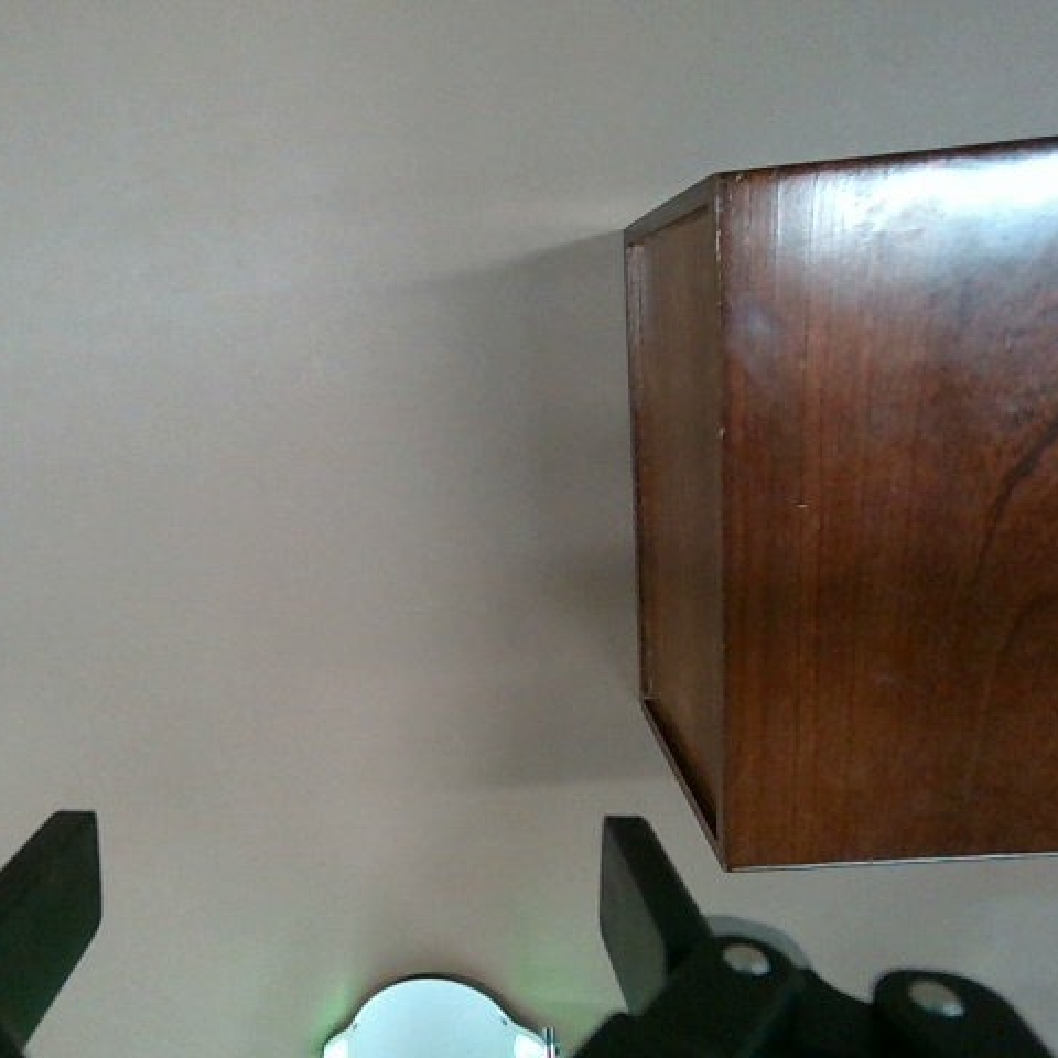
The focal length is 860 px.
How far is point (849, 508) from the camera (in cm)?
39.6
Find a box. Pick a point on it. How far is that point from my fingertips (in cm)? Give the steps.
Where the fingertips would meet: pixel (350, 861), depth ≈ 16.4 cm
Box: pixel (880, 486), depth ≈ 39.3 cm
Ahead = object depth − fingertip depth = 39.3 − 16.4 = 22.9 cm
Right of the fingertips ≈ 23.1 cm
Down from the fingertips ≈ -8.7 cm
Total distance = √(ahead² + right² + down²) = √(22.9² + 23.1² + (-8.7)²) = 33.7 cm
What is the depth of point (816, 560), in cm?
40.3
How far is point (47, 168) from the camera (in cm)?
58.2
